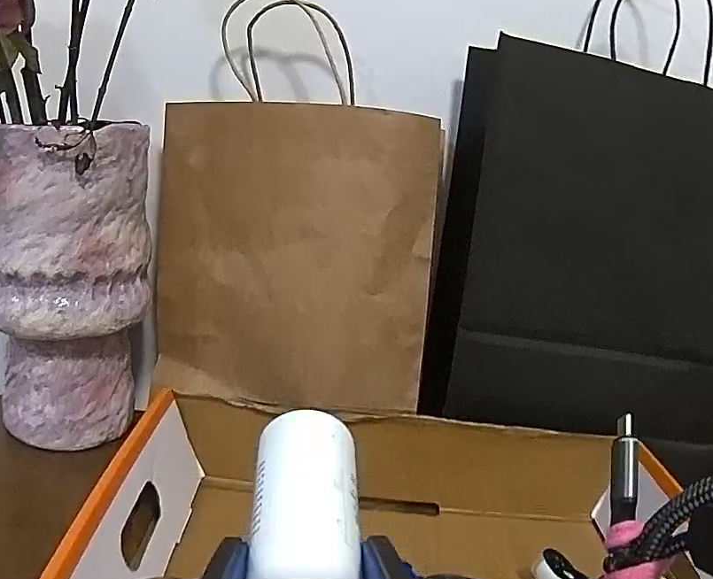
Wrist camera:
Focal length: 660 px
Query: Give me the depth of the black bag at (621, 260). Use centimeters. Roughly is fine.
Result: 44
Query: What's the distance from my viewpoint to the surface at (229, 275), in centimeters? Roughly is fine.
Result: 48
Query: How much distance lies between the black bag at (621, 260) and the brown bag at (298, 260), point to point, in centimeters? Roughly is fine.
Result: 23
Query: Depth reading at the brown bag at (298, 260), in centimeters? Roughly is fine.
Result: 48
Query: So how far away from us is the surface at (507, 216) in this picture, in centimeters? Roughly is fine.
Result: 43
